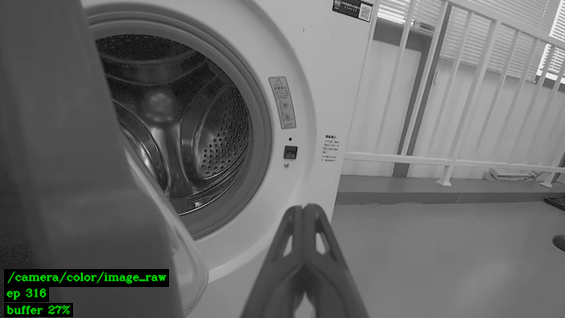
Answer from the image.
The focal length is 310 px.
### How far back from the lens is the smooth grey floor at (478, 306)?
About 0.8 metres

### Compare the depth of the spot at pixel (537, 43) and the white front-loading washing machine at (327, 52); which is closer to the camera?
The white front-loading washing machine at (327, 52)

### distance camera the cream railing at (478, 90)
About 1.3 metres

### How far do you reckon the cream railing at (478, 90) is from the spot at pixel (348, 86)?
About 1.2 metres

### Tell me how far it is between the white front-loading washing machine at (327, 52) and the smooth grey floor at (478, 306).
About 0.8 metres

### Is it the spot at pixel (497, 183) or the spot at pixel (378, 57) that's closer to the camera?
The spot at pixel (378, 57)

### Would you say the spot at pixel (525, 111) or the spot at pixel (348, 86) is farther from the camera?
The spot at pixel (525, 111)

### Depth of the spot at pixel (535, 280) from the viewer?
About 1.0 metres

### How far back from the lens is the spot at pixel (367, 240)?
About 1.1 metres

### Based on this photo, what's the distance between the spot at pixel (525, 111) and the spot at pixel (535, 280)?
About 0.9 metres

